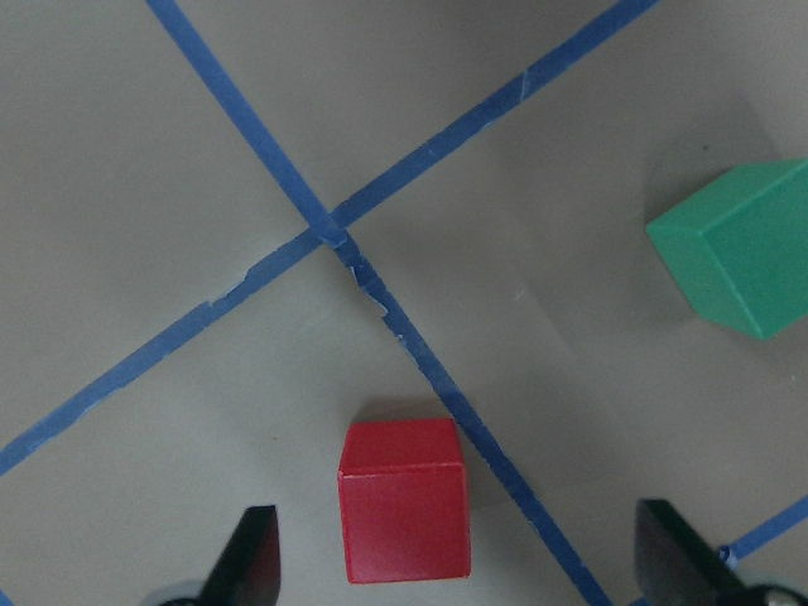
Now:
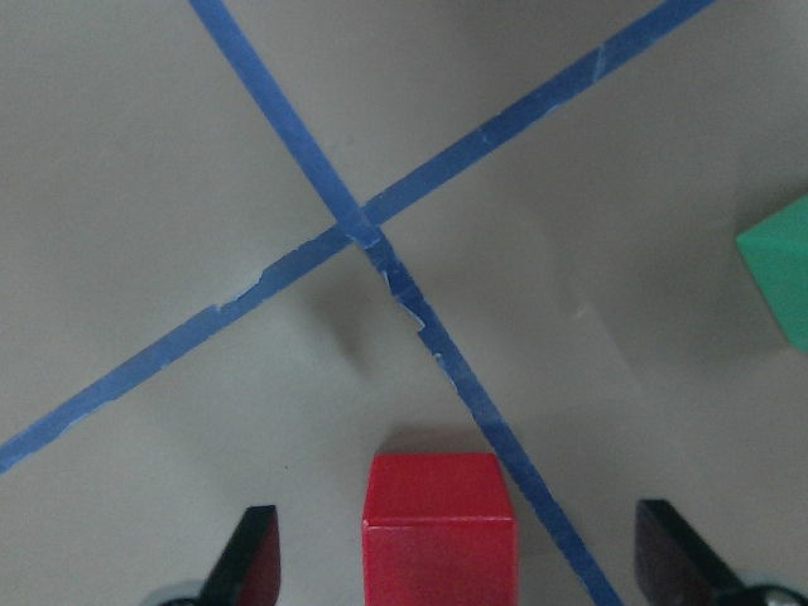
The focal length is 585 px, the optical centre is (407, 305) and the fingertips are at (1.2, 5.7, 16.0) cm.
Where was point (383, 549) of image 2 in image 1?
[356, 494]
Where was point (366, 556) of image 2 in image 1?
[343, 500]
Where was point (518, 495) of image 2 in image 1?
[474, 452]
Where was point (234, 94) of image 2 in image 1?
[218, 120]
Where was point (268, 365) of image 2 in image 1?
[255, 351]
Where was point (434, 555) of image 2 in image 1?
[399, 496]
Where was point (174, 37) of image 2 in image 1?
[166, 74]
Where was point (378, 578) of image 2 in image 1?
[352, 518]
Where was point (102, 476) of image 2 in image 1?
[116, 454]
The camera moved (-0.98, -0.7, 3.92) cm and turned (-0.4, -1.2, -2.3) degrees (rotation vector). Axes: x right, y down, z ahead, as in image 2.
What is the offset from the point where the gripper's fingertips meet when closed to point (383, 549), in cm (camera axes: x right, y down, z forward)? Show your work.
In image 1: (356, 494)
Lens distortion: small
Corrected for the turn = (356, 494) rotated by (0.4, 1.2, 2.3) degrees = (361, 487)
Disparity in y = 487 - 549 = -62 px
Pixels from centre = 487 - 305 = 182 px
Depth = (focal length × move down - pixels from centre × move ahead) / disparity = (585 × (-0.7) - 182 × 3.92) / (-62) = (-409.5 - 713.44) / (-62) = -1122.94 / (-62) = 18.1 cm
Right of the camera = (x - centre x) × depth / focal length = (383 - 407) × 18.1 / 585 = -0.7 cm
Down from the camera = (y - centre y) × depth / focal length = (549 - 305) × 18.1 / 585 = 7.5 cm
Offset = (right, down, depth) - fingertips = (-0.7, 7.5, 18.1) - (1.2, 5.7, 16.0) = (-1.9, 1.8, 2.1) cm
Would the fingertips close on that exact spot? no
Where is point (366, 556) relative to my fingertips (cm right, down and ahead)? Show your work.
In image 1: (343, 500)
Lens distortion: small
Corrected for the turn = (343, 500) rotated by (0.4, 1.2, 2.3) degrees = (348, 493)
Disparity in y = 493 - 556 = -63 px
Pixels from centre = 493 - 305 = 188 px
Depth = (focal length × move down - pixels from centre × move ahead) / disparity = (585 × (-0.7) - 188 × 3.92) / (-63) = (-409.5 - 736.96) / (-63) = -1146.46 / (-63) = 18.2 cm
Right of the camera = (x - centre x) × depth / focal length = (366 - 407) × 18.2 / 585 = -1.3 cm
Down from the camera = (y - centre y) × depth / focal length = (556 - 305) × 18.2 / 585 = 7.8 cm
Offset = (right, down, depth) - fingertips = (-1.3, 7.8, 18.2) - (1.2, 5.7, 16.0) = (-2.5, 2.1, 2.2) cm
Would the fingertips close on that exact spot? no
